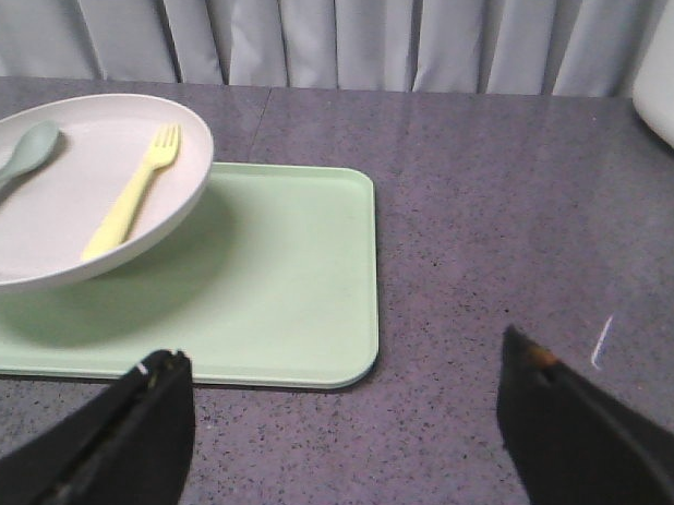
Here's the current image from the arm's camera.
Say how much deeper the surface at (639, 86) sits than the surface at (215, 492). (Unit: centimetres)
The surface at (639, 86) is farther by 32.6 cm.

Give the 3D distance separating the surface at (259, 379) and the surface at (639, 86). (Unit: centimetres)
The distance is about 56.0 cm.

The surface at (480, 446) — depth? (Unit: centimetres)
That's 32.6 cm.

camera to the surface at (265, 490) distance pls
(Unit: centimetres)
30.3 cm.

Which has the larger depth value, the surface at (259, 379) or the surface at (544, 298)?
It's the surface at (544, 298).

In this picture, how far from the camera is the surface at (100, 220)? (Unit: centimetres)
43.7 cm or so.

